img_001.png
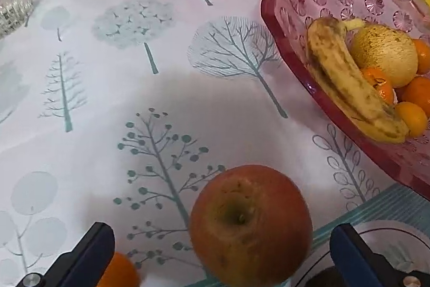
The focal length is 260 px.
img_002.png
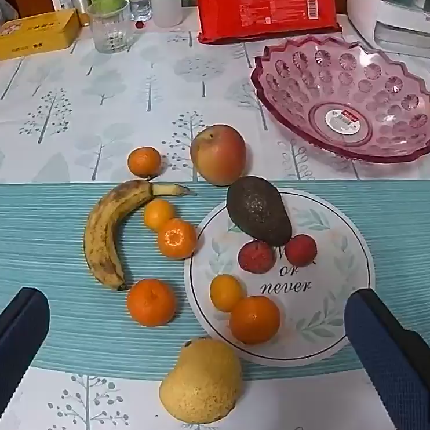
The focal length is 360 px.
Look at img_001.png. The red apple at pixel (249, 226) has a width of 6 cm.
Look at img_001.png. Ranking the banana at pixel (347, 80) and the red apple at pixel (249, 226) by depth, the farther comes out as the banana.
